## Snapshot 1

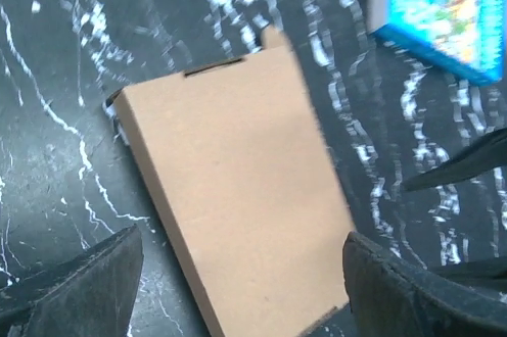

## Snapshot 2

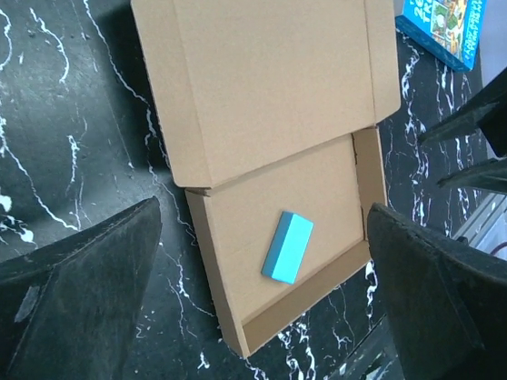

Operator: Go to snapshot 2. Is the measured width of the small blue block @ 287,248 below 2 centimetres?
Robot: No
